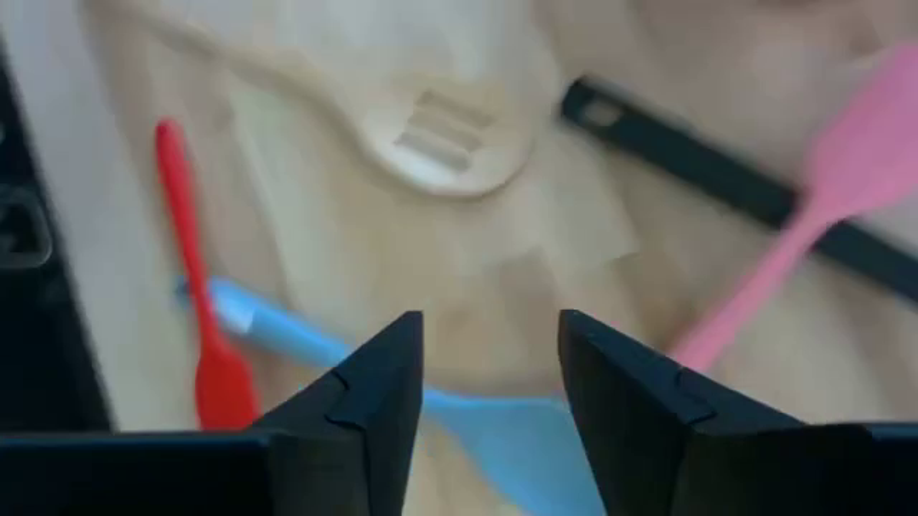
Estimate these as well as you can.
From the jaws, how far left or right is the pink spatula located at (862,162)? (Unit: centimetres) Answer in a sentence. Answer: Centering the tool tip on the pink spatula located at (862,162) calls for a sideways translation of 14.8 cm right.
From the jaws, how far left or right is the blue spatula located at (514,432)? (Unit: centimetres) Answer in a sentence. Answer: Centering the tool tip on the blue spatula located at (514,432) calls for a sideways translation of 1.6 cm right.
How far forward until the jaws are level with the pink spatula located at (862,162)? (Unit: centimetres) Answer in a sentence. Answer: Along the gripper's pointing direction, the pink spatula located at (862,162) lies ahead of the fingertips by 8.7 cm.
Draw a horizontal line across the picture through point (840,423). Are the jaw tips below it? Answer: No.
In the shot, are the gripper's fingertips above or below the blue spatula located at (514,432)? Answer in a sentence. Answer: The gripper's fingertips appear above the blue spatula located at (514,432) in the shot.
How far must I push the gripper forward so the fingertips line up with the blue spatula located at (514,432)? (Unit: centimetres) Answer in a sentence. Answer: Ignoring sideways offset, the blue spatula located at (514,432) is ahead of the fingertips along the tool axis by 8.1 cm.
